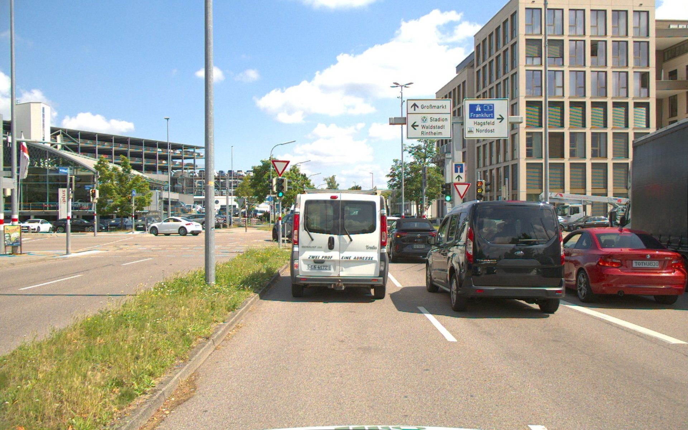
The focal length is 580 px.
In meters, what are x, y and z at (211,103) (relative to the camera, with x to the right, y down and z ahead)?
(-2.61, -1.94, 10.93)

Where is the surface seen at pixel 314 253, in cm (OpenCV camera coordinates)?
(-64, 73, 1050)

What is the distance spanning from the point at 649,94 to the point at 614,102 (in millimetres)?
4523

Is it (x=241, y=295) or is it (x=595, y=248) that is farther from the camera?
(x=595, y=248)

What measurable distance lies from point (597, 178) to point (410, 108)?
167ft

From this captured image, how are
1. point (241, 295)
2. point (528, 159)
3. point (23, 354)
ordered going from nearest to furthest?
1. point (23, 354)
2. point (241, 295)
3. point (528, 159)

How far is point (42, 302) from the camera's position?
10658 mm

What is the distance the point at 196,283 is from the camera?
1032cm

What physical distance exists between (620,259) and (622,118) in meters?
66.8

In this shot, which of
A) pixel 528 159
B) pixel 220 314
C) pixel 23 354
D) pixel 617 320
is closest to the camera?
pixel 23 354

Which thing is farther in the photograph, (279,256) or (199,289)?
(279,256)

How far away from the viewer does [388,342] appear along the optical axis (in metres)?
7.27

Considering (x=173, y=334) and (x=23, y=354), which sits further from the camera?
(x=173, y=334)

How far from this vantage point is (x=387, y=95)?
26424mm

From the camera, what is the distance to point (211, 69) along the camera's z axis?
10.9 meters

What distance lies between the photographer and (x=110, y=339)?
6.23 metres

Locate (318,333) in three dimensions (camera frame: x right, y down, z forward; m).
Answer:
(-0.43, 1.60, 7.98)

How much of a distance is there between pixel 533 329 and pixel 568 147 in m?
66.0

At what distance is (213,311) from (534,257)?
16.4ft

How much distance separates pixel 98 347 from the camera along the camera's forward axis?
19.3 feet

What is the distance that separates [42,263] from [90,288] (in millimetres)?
9183

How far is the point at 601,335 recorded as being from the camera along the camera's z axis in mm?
7806

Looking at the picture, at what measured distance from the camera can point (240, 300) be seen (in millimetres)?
8973
